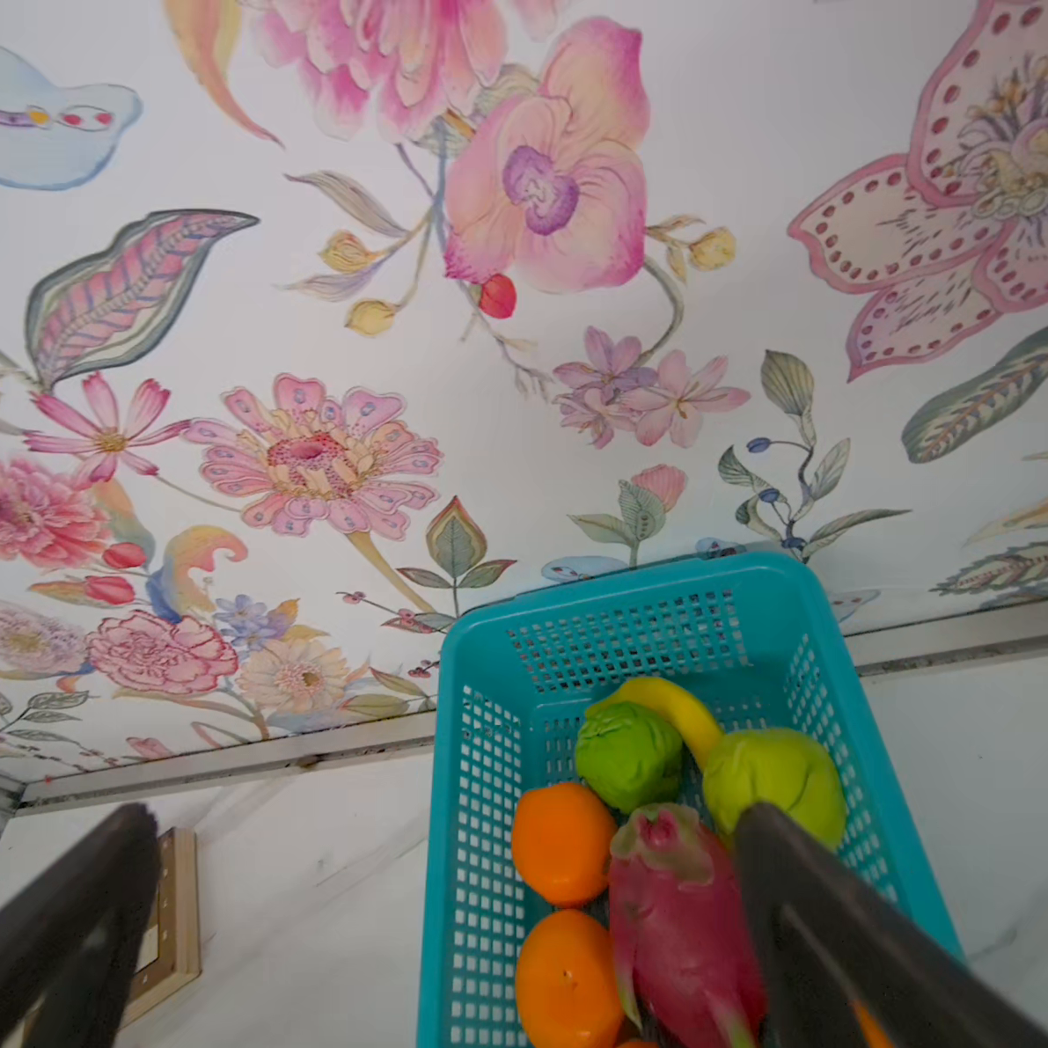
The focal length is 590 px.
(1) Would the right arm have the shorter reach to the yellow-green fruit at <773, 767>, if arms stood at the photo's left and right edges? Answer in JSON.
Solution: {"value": "yes"}
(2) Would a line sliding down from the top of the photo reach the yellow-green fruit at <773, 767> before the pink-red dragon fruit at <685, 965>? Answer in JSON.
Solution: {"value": "yes"}
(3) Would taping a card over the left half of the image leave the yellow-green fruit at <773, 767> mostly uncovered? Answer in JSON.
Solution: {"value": "yes"}
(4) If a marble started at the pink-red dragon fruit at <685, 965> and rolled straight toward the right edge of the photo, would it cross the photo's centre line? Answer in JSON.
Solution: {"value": "no"}
